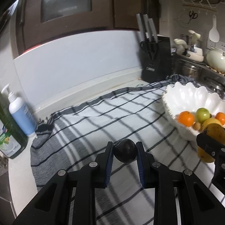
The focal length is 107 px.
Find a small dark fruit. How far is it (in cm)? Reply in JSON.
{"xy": [125, 150], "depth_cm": 10.6}
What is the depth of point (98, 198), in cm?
15.0
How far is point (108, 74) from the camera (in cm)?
41.7
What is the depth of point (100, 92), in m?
0.41
